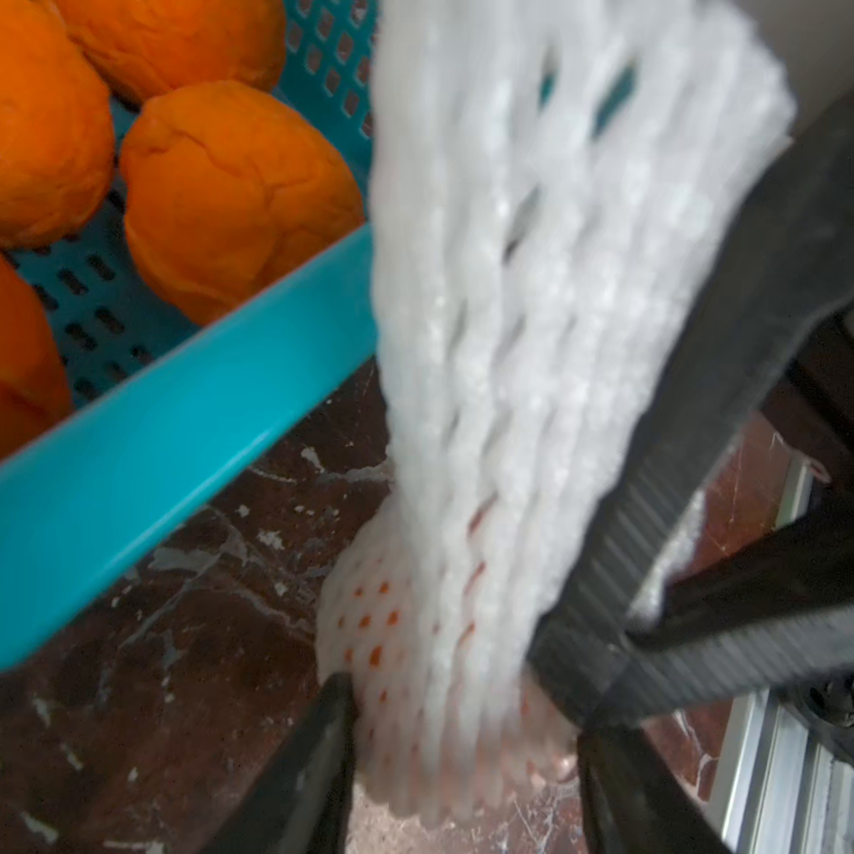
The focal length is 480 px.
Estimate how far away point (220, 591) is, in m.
0.146
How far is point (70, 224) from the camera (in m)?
0.133
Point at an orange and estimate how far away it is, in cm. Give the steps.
Location: (243, 191)
Opposite edges: (129, 246), (311, 126)
Span in pixels = √((311 − 129)² + (246 − 126)²) = 218 px
True span ≈ 5.7 cm
Depth = focal length × true span / span in pixels = 480 × 5.7 / 218 = 12.6 cm
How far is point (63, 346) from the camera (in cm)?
14.3
